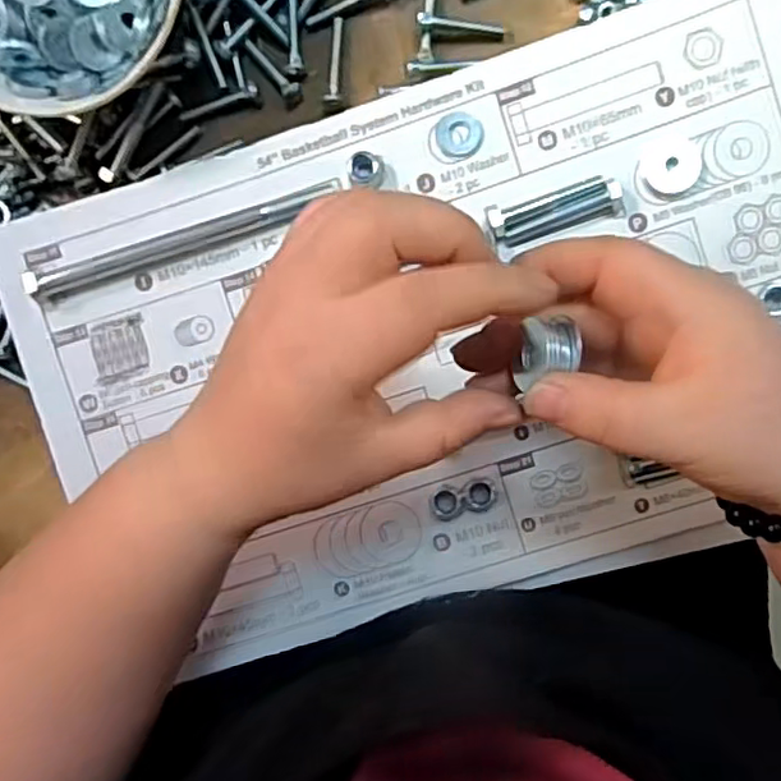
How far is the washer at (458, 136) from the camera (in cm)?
34.0
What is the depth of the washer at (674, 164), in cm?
33.2
